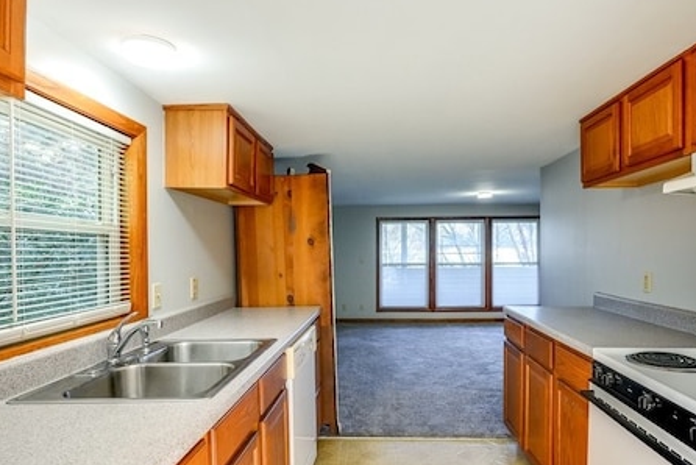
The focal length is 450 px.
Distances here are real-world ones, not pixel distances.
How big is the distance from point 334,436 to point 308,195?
5.61 feet

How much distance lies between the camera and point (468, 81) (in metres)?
2.04

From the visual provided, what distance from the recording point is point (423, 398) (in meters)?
3.79

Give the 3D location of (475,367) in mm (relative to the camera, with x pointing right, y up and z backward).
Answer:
(1409, -1494, -4745)

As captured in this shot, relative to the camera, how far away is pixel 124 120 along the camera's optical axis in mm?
2007

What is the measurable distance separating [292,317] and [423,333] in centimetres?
451

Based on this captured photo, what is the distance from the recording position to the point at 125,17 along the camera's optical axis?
59.8 inches

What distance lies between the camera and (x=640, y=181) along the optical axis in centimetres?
241

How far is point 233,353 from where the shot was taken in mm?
2029

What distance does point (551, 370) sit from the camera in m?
2.12

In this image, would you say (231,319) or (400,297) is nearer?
(231,319)

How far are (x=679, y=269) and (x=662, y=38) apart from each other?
3.80 feet

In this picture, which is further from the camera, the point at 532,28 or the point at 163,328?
the point at 163,328

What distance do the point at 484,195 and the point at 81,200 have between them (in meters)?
5.51

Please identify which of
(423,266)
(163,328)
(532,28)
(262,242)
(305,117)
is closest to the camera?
(532,28)

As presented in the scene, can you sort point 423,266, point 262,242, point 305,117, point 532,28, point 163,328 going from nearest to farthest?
point 532,28
point 163,328
point 305,117
point 262,242
point 423,266

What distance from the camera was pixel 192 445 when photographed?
1.04 metres

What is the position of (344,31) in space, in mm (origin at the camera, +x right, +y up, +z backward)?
(-9, 688, -1598)

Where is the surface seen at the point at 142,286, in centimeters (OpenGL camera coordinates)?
(-92, -25, -205)

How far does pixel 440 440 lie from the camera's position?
2937 mm

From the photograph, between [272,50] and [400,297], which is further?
[400,297]

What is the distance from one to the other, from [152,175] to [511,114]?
1.92 metres

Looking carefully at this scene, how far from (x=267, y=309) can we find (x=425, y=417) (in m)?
1.50
